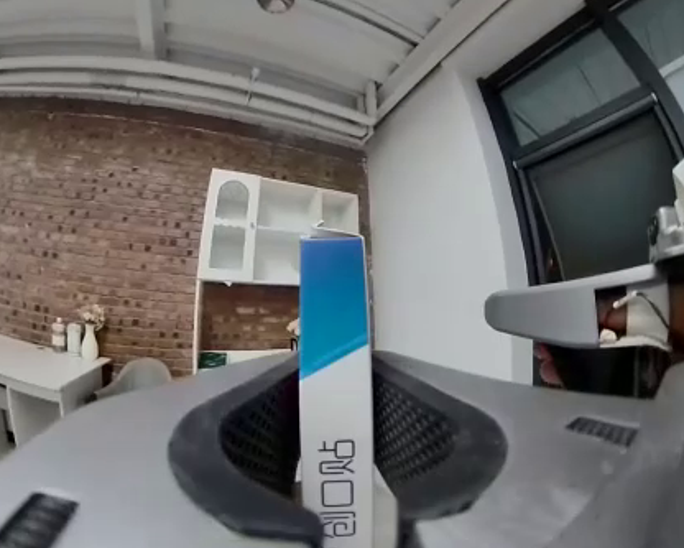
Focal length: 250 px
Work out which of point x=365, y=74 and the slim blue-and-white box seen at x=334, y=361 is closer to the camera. the slim blue-and-white box seen at x=334, y=361
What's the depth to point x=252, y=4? approx. 1.0 m
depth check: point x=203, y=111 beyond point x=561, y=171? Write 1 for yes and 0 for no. 1
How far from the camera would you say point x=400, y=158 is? approx. 1.9 m
